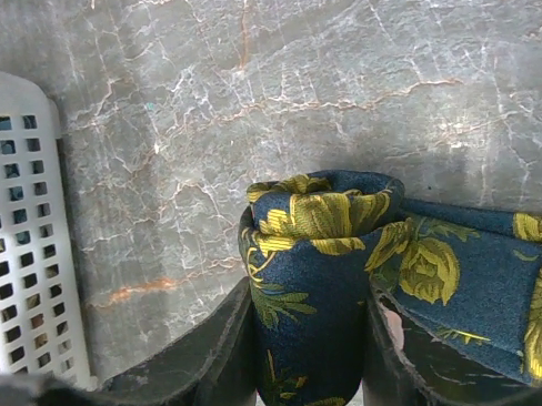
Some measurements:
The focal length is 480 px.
[request] Which is closer to the camera if you compare the surface at 519,219 and the surface at 169,296?
(A) the surface at 519,219 (B) the surface at 169,296
[reply] A
[request] What is the depth value of the surface at 321,19?
(A) 166 mm (B) 288 mm
[reply] A
[request] What's nearer the camera in this picture, the surface at 340,263 or the surface at 517,323?
(A) the surface at 340,263 (B) the surface at 517,323
[reply] A
[request] What's the z-distance of the surface at 30,88 from the camera?
(A) 238 mm (B) 138 mm
[reply] A
[request] Is the surface at 423,29 at less than 300 mm from the camera?
(A) Yes (B) No
[reply] A
[request] How far does the surface at 517,323 sit from the surface at 30,88?
(A) 113 mm (B) 230 mm
[reply] B
